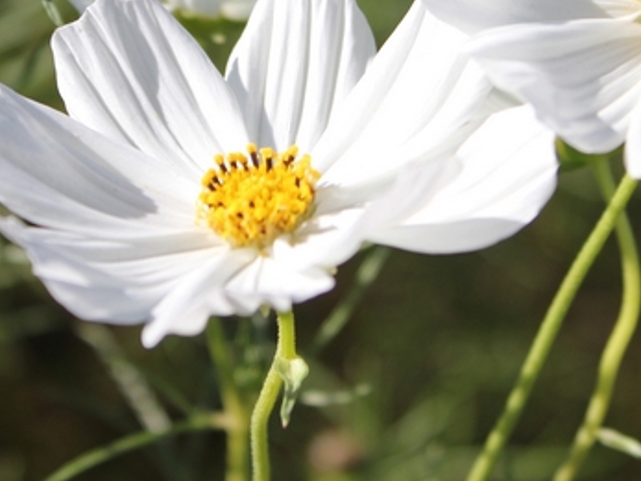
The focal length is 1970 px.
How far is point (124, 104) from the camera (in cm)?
24.5
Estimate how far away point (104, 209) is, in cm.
24.0
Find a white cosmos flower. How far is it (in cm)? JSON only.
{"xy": [241, 202], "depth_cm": 23.8}
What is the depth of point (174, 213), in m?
0.246
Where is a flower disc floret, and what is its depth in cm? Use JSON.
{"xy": [257, 195], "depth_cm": 23.8}
